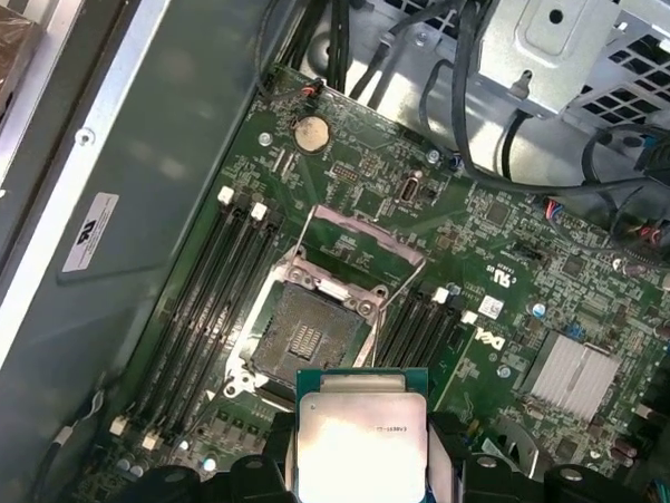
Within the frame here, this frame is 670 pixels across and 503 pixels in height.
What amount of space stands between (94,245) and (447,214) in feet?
0.64

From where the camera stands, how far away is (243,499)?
9.2cm

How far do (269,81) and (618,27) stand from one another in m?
0.18

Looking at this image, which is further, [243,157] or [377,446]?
[243,157]

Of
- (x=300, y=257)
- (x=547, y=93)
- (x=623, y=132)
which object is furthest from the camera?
(x=623, y=132)

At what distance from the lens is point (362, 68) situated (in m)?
0.28

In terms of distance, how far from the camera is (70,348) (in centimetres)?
18.7

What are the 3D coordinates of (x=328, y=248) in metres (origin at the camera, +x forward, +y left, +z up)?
(0.270, 0.004, 0.002)

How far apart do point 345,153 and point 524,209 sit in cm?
11.7

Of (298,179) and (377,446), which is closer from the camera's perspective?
(377,446)

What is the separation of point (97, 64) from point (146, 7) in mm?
20

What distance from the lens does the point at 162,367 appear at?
268mm

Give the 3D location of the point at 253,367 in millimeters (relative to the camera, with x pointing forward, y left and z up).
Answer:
(267, 49, -70)

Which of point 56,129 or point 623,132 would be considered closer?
point 56,129

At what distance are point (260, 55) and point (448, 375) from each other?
0.652 feet

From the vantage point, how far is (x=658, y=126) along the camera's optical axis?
25.7cm

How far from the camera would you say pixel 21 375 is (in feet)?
0.51

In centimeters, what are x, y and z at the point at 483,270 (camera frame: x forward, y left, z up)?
(27.5, -9.2, -1.2)

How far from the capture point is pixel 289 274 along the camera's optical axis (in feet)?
0.86

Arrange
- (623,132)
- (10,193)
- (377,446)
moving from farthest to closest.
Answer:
(623,132)
(377,446)
(10,193)

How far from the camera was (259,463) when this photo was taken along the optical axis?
108 millimetres

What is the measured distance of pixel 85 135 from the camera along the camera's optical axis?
0.380 feet

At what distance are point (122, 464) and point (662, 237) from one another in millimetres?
361
